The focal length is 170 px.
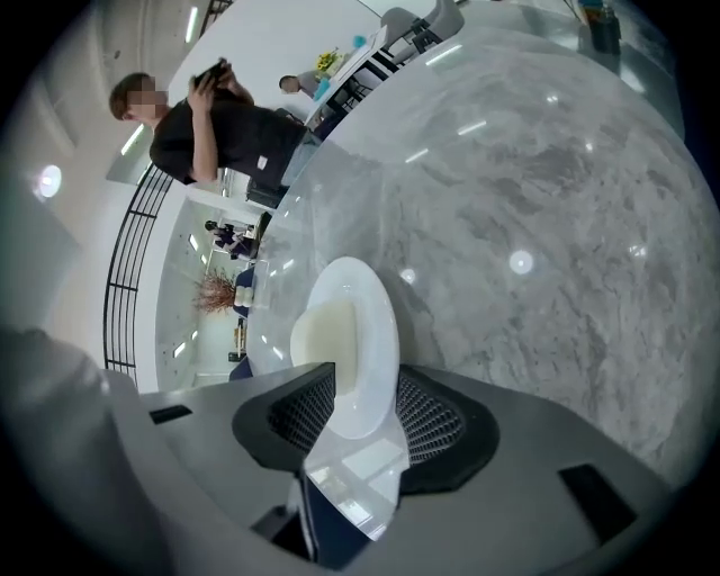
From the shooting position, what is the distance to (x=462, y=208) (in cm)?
8.9

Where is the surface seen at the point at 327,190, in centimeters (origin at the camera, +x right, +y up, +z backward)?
(-5.3, 14.4, -24.8)

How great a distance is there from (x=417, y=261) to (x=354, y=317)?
0.07m

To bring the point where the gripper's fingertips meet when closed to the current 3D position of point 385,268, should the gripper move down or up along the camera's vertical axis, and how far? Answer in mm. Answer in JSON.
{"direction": "up", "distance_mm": 63}

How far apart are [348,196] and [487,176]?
0.15m

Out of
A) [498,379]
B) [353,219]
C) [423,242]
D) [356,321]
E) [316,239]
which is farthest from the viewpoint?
[316,239]

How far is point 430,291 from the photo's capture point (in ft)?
0.32

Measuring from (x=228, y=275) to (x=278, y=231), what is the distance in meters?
6.54

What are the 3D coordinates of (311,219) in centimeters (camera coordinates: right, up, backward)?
(-8.6, 10.6, -27.6)

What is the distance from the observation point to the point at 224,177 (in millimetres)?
4600

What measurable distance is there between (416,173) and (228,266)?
23.030 ft

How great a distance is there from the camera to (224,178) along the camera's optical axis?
4.65 m

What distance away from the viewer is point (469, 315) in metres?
0.08

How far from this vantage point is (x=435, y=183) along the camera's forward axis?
10.6 centimetres

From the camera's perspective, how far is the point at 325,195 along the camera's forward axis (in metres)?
0.25

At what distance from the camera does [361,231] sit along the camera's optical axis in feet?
0.53

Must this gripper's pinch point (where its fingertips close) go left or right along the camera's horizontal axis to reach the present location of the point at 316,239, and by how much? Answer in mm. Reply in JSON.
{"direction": "left", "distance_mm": 58}

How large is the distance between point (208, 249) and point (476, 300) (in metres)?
7.20

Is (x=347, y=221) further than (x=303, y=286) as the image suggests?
No

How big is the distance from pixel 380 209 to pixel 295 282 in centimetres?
19.7

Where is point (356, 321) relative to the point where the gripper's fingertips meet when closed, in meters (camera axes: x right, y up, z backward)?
(0.003, 0.022, -0.026)

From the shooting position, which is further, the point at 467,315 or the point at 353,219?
the point at 353,219

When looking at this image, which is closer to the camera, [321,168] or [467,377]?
[467,377]

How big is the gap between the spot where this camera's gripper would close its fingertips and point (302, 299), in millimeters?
161

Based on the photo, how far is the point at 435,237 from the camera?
0.10 m

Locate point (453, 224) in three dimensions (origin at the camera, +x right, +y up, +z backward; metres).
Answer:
(0.056, 0.035, -0.093)

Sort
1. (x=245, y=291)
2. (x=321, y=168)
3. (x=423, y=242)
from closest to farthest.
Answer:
(x=423, y=242)
(x=321, y=168)
(x=245, y=291)
